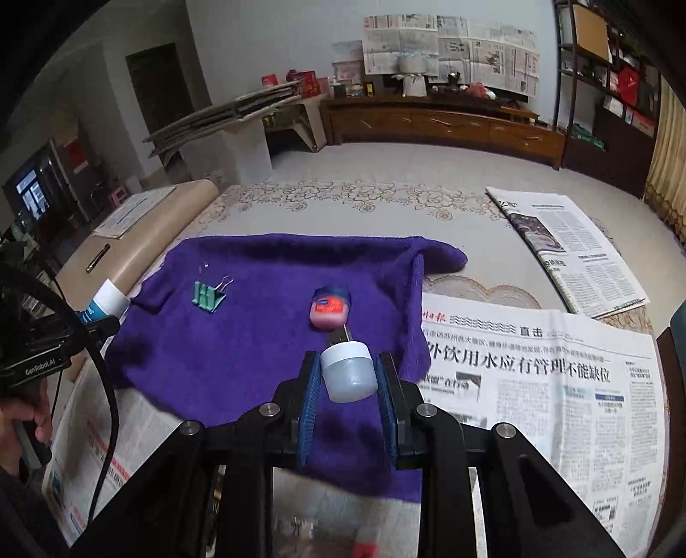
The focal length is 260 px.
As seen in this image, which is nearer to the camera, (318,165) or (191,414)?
(191,414)

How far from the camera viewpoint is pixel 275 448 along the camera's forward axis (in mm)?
61

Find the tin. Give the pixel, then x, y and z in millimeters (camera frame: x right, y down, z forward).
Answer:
(329, 308), at (-16, 13, 229)

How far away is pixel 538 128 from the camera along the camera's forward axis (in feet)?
3.944

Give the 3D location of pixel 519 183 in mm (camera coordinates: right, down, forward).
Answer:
(995, -633, 1199)

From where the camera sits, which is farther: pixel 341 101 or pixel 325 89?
pixel 325 89

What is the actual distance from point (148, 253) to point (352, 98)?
181.5cm

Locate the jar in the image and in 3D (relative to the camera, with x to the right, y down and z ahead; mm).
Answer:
[348,373], at (0, 33, 106)

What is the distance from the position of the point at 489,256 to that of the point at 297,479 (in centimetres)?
29.8

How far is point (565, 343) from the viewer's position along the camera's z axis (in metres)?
0.182

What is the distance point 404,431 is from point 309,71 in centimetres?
232.3

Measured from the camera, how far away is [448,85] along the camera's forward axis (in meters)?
1.315

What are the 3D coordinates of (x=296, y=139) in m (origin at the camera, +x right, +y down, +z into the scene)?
(-0.427, -1.287, 1.916)

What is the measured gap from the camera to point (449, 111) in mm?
1400

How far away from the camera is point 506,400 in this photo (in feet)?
0.562

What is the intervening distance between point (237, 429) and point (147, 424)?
234mm

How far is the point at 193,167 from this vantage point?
4.505 ft

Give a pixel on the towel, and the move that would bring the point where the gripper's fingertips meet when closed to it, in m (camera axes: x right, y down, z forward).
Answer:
(257,343), offset (-0.087, 0.011, 0.107)

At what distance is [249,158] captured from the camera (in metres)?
1.350

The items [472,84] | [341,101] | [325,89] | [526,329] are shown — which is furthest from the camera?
[325,89]
